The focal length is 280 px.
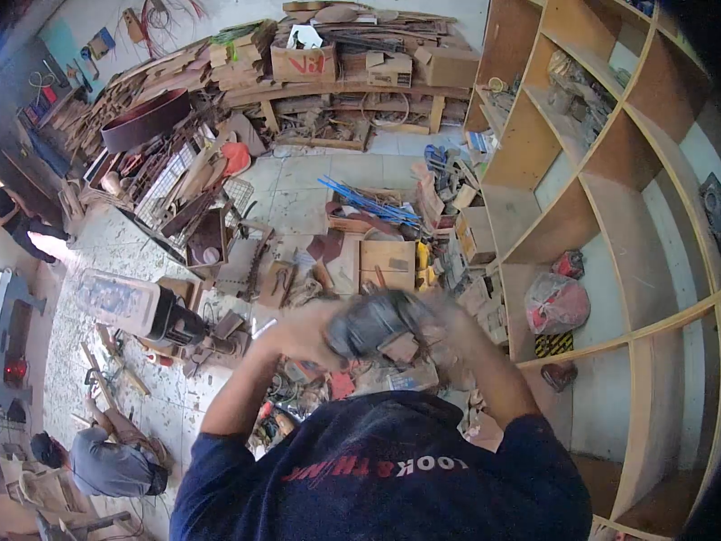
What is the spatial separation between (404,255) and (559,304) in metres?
0.876

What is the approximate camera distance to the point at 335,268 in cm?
164.0

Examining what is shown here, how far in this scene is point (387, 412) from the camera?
414mm

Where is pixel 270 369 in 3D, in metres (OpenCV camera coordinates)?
(-0.124, 0.138, 0.353)

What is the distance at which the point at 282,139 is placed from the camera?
6.708 ft

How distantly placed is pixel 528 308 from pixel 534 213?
500 millimetres

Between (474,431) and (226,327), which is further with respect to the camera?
(226,327)

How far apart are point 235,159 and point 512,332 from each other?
1279 millimetres

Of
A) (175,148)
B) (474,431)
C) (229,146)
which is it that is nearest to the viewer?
(175,148)

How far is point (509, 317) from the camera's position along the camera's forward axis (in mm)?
888

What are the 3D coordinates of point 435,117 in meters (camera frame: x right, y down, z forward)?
(0.625, -1.225, 1.918)

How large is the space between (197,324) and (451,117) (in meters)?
2.469

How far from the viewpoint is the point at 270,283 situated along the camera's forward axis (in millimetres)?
1523

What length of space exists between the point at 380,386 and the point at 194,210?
1.209 meters

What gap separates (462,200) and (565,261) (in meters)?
0.612

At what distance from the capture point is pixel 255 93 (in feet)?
5.455

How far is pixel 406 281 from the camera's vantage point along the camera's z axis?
4.882ft

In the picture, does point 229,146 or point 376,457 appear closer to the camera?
point 376,457

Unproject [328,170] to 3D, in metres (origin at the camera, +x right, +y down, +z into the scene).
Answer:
(-0.216, -0.718, 1.880)

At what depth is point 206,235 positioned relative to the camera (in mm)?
1135

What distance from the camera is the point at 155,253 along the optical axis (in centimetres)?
170.3

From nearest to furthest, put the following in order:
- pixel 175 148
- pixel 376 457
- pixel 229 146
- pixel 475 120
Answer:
pixel 376 457, pixel 175 148, pixel 229 146, pixel 475 120

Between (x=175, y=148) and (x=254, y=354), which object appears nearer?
(x=254, y=354)
